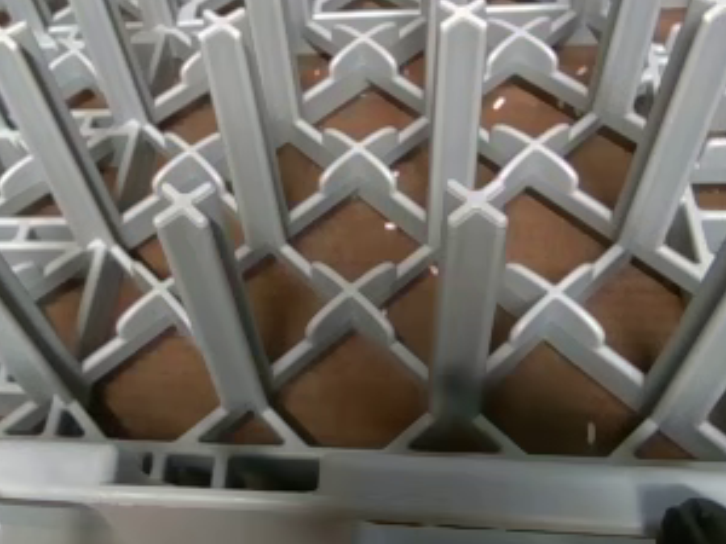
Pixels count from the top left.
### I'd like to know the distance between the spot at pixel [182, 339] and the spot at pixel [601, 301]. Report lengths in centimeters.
Around 12.0 cm.

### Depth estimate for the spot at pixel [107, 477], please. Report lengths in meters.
Looks like 0.105 m.

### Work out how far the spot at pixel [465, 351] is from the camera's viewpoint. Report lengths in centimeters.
Roughly 17.2 cm from the viewpoint.

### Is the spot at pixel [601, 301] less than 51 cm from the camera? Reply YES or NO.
YES.

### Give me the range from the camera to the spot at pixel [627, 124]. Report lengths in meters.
Estimated at 0.258 m.

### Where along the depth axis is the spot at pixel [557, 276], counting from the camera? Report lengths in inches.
About 9.2 in.

